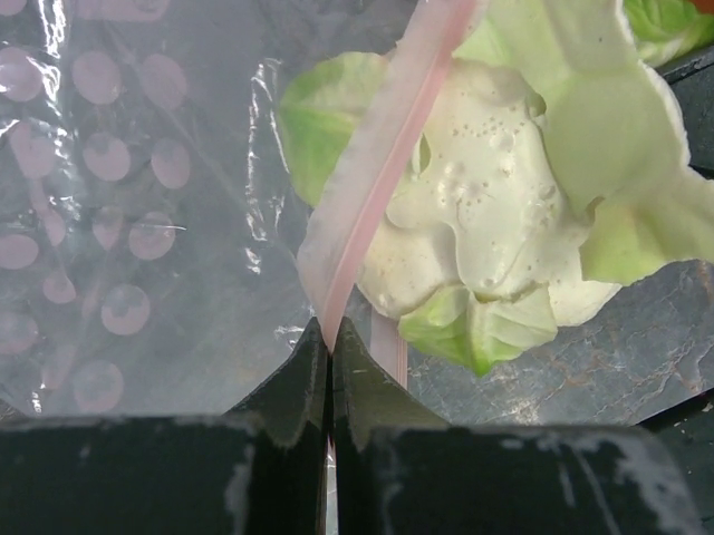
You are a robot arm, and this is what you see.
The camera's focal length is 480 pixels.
Are the camera and pixel [59, 361] separated by more than 70 cm? Answer yes or no.
No.
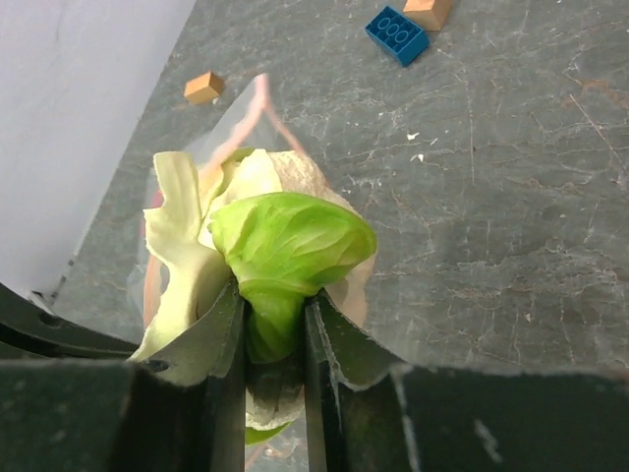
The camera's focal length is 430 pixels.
Are the camera and pixel [369, 180] separated by more than 30 cm? Answer yes or no.
Yes.
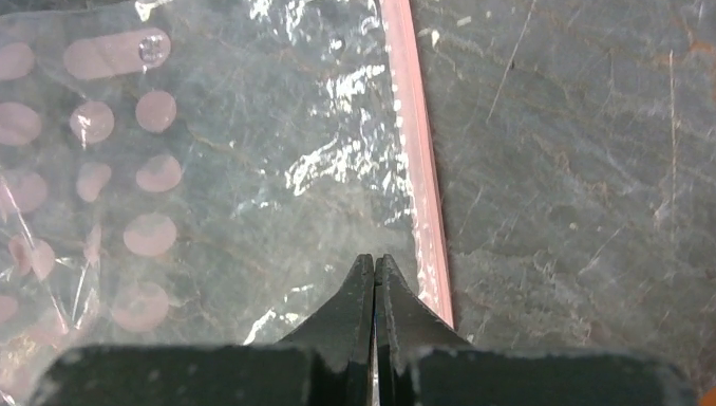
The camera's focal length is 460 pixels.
Are the camera and pixel [125, 275] separated by more than 18 cm? Answer yes or no.
Yes.
